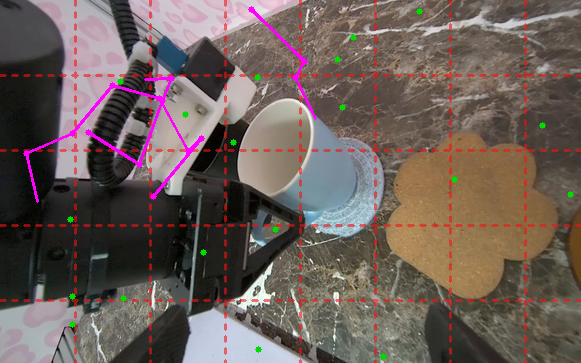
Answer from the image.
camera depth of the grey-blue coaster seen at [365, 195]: 26 centimetres
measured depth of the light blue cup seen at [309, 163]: 19 centimetres
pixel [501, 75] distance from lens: 22 centimetres
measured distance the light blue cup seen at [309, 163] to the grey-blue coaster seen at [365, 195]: 10 centimetres
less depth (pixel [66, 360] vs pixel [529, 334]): Pixel [529, 334]
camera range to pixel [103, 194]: 14 centimetres
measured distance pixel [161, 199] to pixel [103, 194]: 3 centimetres
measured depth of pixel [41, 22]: 9 centimetres
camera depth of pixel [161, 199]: 15 centimetres
